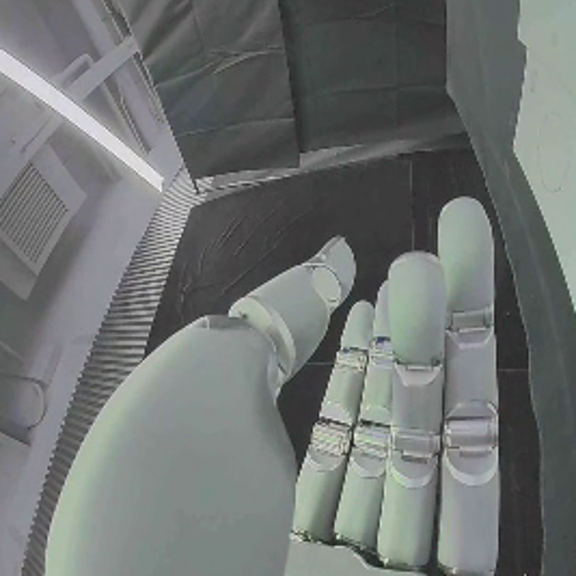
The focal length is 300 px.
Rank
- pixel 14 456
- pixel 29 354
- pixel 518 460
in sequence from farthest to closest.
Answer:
1. pixel 29 354
2. pixel 14 456
3. pixel 518 460

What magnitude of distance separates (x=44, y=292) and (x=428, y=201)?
2.079 meters

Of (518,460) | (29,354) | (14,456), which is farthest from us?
(29,354)

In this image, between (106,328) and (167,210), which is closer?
(106,328)

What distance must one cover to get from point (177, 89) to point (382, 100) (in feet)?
2.658

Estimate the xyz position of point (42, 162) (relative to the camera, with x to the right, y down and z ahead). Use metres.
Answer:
(-1.567, -0.753, 1.500)

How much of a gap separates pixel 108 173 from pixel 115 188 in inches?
5.17

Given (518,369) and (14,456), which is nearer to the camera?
(518,369)

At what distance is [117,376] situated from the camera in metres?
1.074

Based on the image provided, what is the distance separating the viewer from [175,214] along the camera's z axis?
1565mm

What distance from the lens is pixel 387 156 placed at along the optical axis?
114.9 cm

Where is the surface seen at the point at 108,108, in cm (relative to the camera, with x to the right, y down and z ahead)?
(-141.0, -124.4, 204.0)

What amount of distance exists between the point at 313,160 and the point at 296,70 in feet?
1.132

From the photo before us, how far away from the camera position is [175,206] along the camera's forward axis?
1.627 meters

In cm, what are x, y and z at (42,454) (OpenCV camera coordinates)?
(-118.9, 57.0, 99.9)

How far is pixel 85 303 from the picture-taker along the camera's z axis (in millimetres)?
1455

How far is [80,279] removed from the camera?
5.092 feet

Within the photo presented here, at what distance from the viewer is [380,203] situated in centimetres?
101.2

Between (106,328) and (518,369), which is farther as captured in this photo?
(106,328)

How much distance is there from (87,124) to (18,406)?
1274 mm

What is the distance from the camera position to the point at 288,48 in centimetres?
98.0

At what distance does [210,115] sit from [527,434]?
1.397 metres

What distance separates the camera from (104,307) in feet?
4.603
